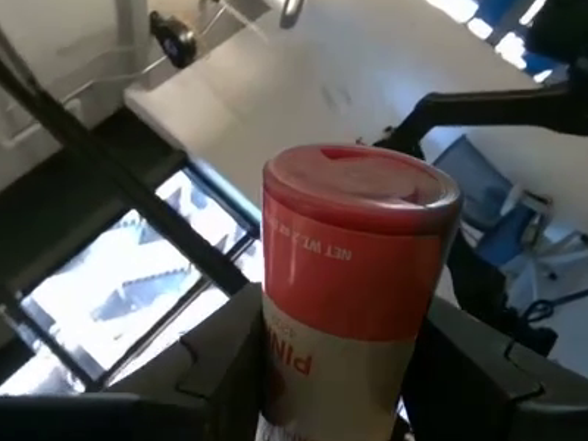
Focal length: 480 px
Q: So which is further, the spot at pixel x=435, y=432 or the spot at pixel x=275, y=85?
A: spot at pixel x=275, y=85
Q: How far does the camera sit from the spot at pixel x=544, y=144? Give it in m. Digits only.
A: 2.88
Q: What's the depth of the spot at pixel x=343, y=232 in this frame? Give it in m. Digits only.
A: 0.08
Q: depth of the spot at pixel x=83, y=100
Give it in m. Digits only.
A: 3.45
